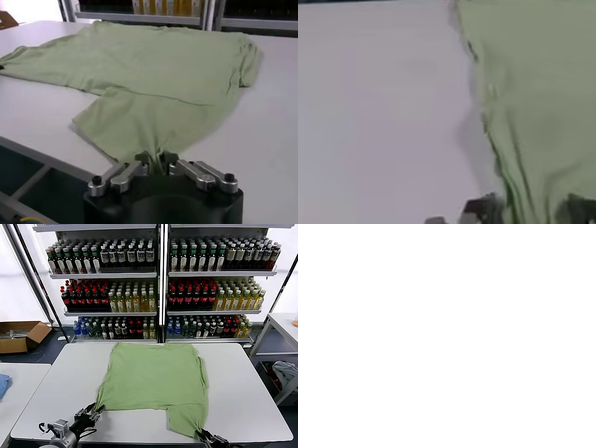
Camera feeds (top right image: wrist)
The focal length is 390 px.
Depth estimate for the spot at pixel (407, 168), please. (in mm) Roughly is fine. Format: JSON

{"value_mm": 283}

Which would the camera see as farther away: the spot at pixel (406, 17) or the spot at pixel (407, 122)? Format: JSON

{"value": "spot at pixel (406, 17)"}

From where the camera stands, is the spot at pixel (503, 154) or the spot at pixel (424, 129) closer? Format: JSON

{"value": "spot at pixel (503, 154)"}

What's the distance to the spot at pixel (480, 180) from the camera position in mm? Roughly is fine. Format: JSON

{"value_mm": 264}

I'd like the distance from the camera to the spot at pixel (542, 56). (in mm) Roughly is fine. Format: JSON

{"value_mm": 405}

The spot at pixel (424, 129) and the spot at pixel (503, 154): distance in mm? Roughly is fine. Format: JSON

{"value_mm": 78}

